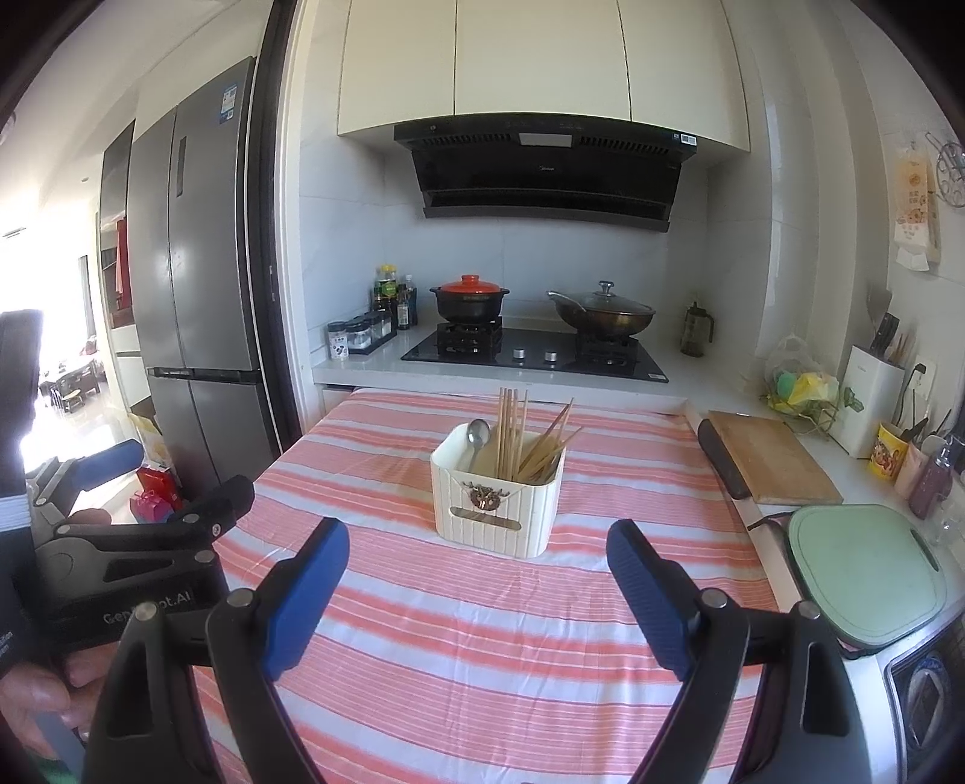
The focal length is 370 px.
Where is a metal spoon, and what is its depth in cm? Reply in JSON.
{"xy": [477, 433], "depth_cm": 54.6}
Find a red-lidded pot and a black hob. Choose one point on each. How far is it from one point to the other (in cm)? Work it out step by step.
Red-lidded pot: pixel (470, 300), depth ≈ 107.3 cm
Black hob: pixel (490, 344), depth ≈ 112.6 cm
Offset across the image ≈ 13.9 cm
Depth offset = 112.6 - 107.3 = 5.3 cm
Distance = sqrt(offset across the image^2 + depth offset^2) = sqrt(13.9^2 + 5.3^2) = 14.9 cm
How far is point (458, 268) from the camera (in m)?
1.36
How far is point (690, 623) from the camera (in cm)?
6.8
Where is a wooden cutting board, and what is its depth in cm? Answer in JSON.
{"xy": [778, 472], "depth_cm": 48.7}
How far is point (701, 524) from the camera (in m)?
0.50
